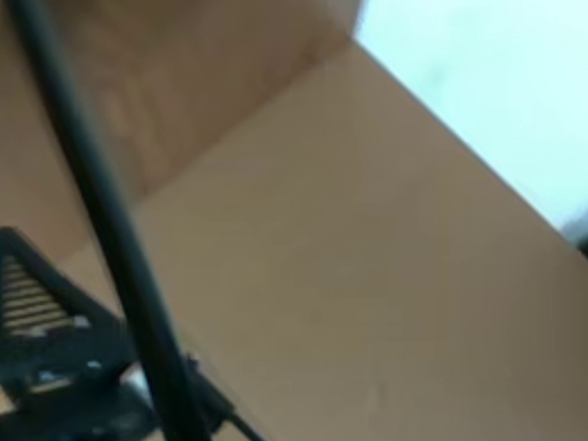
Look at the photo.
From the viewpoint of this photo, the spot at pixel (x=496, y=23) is 75.4 centimeters away.
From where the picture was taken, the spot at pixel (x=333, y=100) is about 93.9 centimeters away.
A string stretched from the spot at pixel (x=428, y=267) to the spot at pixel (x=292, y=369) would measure 19.8 centimeters.
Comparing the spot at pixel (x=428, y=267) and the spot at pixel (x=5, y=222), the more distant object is the spot at pixel (x=428, y=267).
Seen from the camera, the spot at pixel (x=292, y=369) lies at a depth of 82.3 centimeters.
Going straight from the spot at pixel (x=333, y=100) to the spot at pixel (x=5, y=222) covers 43.8 centimeters.
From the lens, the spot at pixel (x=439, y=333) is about 84.2 centimeters away.
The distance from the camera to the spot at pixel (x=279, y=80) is 90.1 centimeters.
